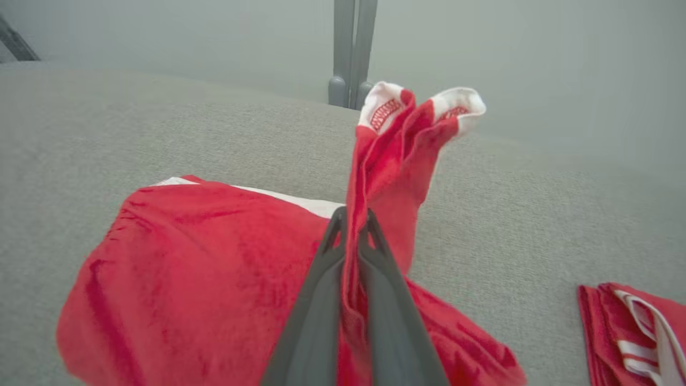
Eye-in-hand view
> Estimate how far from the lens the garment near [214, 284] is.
Close to 159 mm.
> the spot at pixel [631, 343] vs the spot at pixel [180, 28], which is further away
The spot at pixel [180, 28] is deeper.
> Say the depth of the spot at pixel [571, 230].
It's about 243 mm away.
